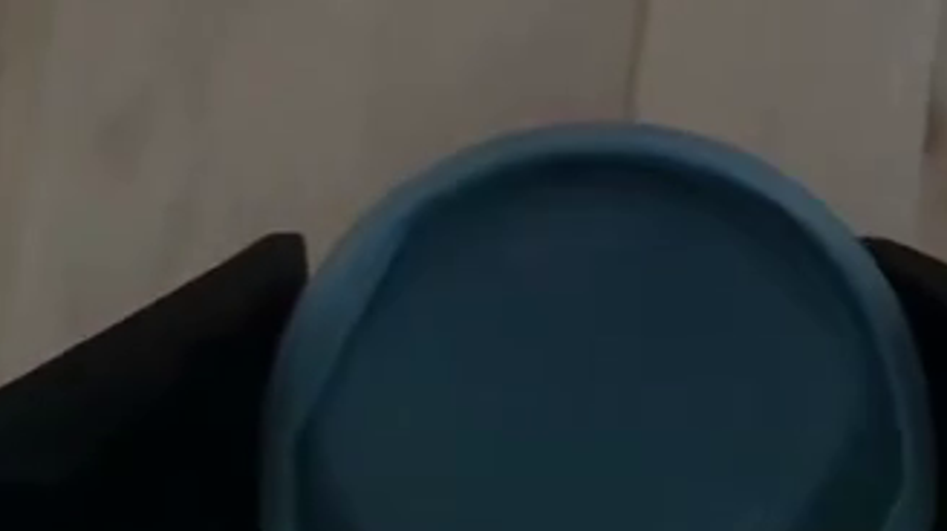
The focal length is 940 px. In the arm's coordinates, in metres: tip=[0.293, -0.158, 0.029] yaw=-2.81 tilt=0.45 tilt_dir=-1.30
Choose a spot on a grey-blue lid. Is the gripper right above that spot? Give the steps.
Grey-blue lid: pixel (596, 376)
Where the gripper would land: (594, 290)
Gap right in the image: about -0.001 m
Gap up in the image: about -0.007 m
Image right, in the arm's axes = (cos(yaw), sin(yaw)) = (cos(-2.81), sin(-2.81)) = (-0.946, -0.326)
Image up, in the arm's axes = (-sin(yaw), cos(yaw)) = (0.326, -0.946)
Move = gap right * image right + gap up * image up = -0.001 * (-0.946, -0.326) + (-0.007) * (0.326, -0.946) = (-0.001, 0.007) m
New position = tip + move = (0.293, -0.158) + (-0.001, 0.007) = (0.292, -0.151) m
Length of the move = sqrt((-0.001)^2 + 0.007^2) = 0.007 m
Lined up (within 0.02 m)? 0.007 < 0.02, so yes
